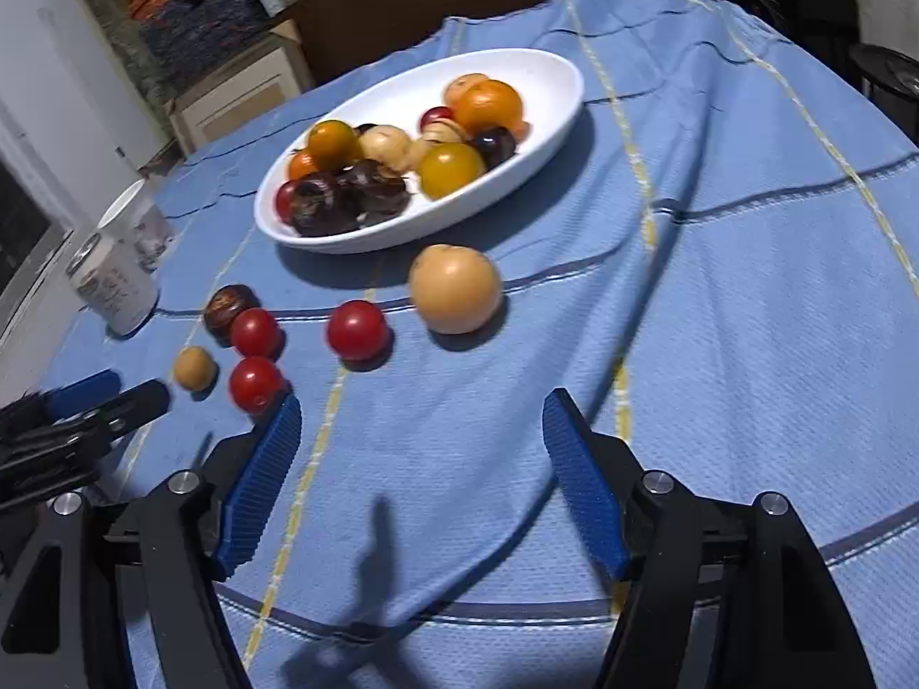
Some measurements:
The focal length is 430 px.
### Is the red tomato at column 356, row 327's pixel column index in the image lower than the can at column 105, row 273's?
No

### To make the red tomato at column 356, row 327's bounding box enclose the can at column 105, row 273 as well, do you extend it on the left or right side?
Left

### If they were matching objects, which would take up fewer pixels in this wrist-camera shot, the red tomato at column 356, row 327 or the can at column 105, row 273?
The can

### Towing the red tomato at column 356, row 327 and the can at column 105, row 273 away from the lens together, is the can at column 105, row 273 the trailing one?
No

